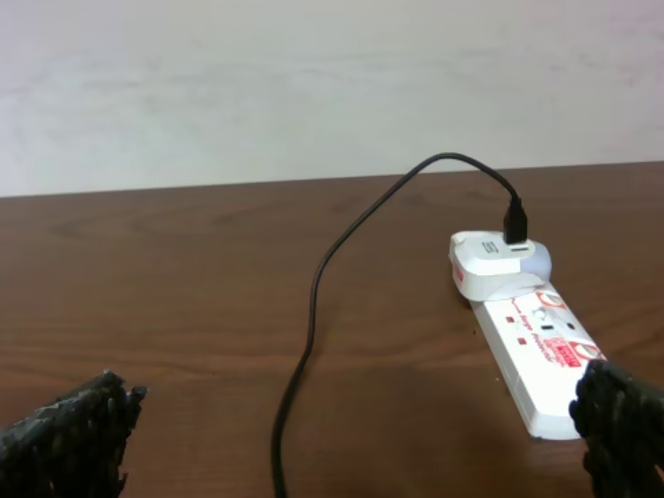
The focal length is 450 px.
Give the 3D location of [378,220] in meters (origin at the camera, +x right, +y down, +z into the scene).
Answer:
(0.053, -0.032, 0.507)

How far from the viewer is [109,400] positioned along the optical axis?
0.293 ft

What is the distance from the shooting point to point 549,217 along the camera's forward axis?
1.613ft

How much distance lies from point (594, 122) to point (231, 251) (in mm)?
492

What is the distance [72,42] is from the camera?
20.58 inches

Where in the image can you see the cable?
[313,305]

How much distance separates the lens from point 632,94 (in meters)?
0.561

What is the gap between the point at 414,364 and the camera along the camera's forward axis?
31.9cm

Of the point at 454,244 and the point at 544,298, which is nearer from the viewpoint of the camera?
the point at 544,298

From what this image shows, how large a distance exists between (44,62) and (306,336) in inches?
18.47

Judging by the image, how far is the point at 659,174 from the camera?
0.571 m

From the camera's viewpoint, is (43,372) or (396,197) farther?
(396,197)

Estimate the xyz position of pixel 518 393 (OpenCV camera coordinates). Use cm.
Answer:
(11.6, 9.0, 27.6)

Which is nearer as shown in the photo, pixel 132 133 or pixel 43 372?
pixel 43 372

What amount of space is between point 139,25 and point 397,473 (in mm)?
531

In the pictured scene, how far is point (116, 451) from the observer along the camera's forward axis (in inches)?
3.57

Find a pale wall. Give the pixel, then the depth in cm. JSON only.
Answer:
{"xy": [316, 83], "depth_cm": 55.2}

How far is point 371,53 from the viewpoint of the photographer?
53.4 cm

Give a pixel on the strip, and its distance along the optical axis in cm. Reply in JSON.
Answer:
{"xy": [538, 339], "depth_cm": 29.6}

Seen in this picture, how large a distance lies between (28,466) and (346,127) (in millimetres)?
551
